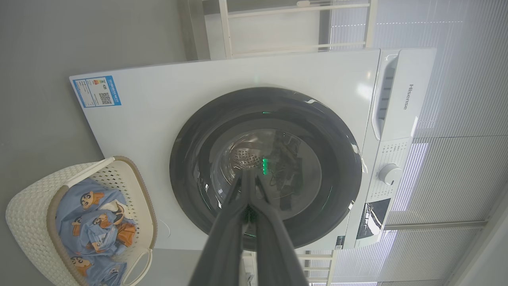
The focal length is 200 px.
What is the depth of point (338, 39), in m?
1.097
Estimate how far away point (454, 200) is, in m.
1.398
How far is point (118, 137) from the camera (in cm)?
48.3
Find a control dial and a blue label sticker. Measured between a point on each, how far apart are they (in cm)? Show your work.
Control dial: at (390, 173), depth ≈ 46.1 cm
Blue label sticker: at (96, 88), depth ≈ 43.3 cm
Gap across the image ≈ 70.9 cm
Depth gap = 46.1 - 43.3 = 2.8 cm
Straight-line distance = sqrt(gap across the image^2 + depth gap^2) = sqrt(70.9^2 + 2.8^2) = 71.0 cm
